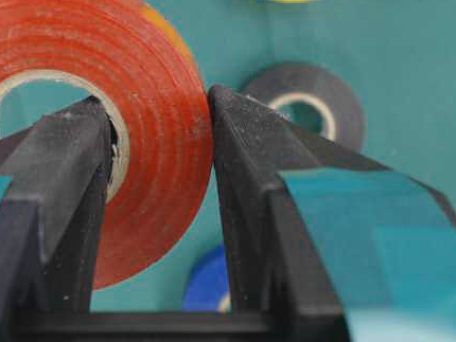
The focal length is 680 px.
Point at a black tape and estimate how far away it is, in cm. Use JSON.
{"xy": [290, 77], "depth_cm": 33.5}
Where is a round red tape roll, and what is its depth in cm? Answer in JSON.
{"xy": [81, 27], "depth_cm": 13.4}
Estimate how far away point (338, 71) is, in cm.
35.0
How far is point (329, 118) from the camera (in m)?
0.34
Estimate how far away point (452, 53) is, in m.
0.34
